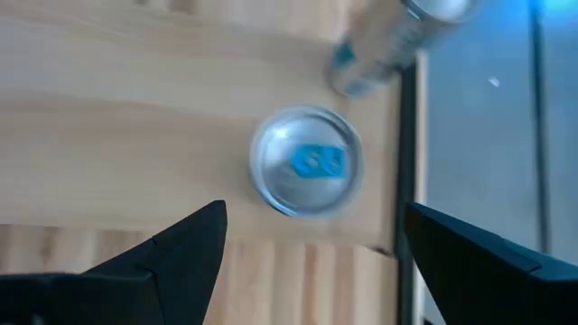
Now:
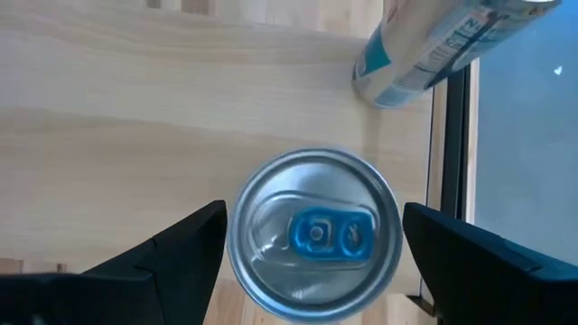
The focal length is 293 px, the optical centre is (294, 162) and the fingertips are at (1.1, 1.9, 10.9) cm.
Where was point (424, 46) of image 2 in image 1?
[380, 47]
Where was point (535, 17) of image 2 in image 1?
[445, 29]
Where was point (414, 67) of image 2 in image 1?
[373, 62]
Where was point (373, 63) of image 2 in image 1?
[343, 60]
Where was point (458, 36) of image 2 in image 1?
[401, 39]
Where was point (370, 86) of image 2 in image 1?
[340, 78]
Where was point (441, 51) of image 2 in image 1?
[390, 50]
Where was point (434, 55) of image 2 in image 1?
[387, 53]
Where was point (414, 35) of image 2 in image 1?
[373, 38]
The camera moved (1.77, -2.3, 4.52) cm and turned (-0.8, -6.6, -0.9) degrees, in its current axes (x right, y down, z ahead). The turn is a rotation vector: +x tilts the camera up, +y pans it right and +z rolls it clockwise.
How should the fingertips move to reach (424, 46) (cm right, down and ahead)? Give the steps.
Same point in image 1: (380, 47)
Lens distortion: small
Without the rotation = (380, 47) rotated by (0.8, 6.6, 0.9) degrees = (421, 39)
Parallax in y = 39 - 46 = -7 px, too small to triangulate
Depth by eye ≈ 14.0 cm
Right of the camera = (x - centre x) · depth / focal length = (424 - 294) · 14.0 / 293 = 6.2 cm
Down from the camera = (y - centre y) · depth / focal length = (46 - 162) · 14.0 / 293 = -5.5 cm
From the fingertips = (right, down, depth) - fingertips = (6.2, -5.5, 14.0) - (1.1, 1.9, 10.9) = (5.1, -7.4, 3.1) cm
Between the fingers? no
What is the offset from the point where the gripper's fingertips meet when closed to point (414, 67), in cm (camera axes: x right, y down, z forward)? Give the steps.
Same point in image 1: (373, 62)
Lens distortion: small
Without the rotation = (373, 62) rotated by (0.8, 6.6, 0.9) degrees = (413, 55)
Parallax in y = 55 - 67 = -12 px
Pixels from centre = 55 - 162 = -107 px
Depth = (focal length · move down - pixels from centre · move ahead) / parallax = (293 · (-2.3) - (-107) · 4.52) / (-12) = (-673.9 - (-483.64)) / (-12) = -190.26 / (-12) = 15.9 cm
Right of the camera = (x - centre x) · depth / focal length = (414 - 294) · 15.9 / 293 = 6.5 cm
Down from the camera = (y - centre y) · depth / focal length = (67 - 162) · 15.9 / 293 = -5.2 cm
From the fingertips = (right, down, depth) - fingertips = (6.5, -5.2, 15.9) - (1.1, 1.9, 10.9) = (5.4, -7.1, 5.0) cm
Between the fingers? no
